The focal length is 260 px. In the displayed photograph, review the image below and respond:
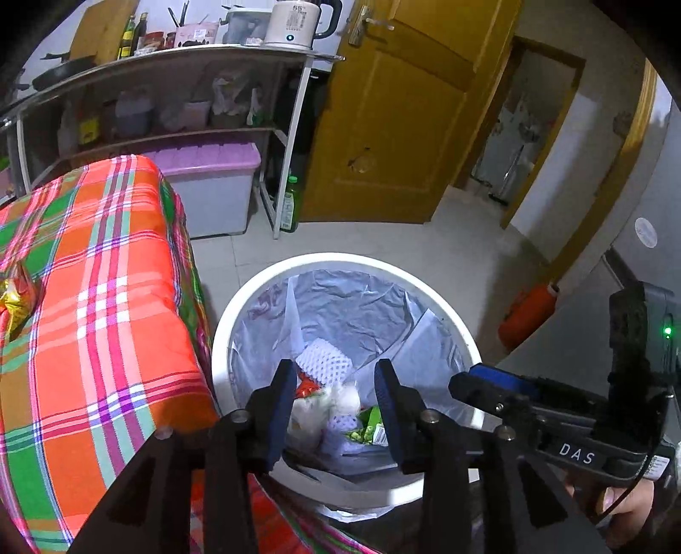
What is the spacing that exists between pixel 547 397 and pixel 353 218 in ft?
3.890

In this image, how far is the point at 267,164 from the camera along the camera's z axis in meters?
1.100

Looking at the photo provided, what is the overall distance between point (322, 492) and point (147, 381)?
4.74 inches

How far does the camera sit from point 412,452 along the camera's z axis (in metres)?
0.066

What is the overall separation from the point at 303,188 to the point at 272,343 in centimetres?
87.4

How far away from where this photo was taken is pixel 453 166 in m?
1.193

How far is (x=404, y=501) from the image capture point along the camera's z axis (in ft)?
0.431

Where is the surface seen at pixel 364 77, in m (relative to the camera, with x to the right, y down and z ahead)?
(0.099, -0.802, 0.696)

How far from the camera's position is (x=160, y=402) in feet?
0.332

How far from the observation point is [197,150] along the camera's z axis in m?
0.755

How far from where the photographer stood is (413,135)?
971 mm

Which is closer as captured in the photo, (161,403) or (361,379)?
(161,403)

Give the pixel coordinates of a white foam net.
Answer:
(324, 362)

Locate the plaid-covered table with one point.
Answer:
(107,298)

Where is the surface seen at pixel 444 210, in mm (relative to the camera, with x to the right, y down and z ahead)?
(807, -658, 1769)

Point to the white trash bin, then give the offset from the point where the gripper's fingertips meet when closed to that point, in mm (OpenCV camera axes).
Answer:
(238, 315), offset (-81, -20, 75)

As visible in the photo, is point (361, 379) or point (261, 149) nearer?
point (361, 379)

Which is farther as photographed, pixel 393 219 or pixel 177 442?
pixel 393 219

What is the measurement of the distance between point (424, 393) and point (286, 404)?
224 mm

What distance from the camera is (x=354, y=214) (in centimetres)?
121.1
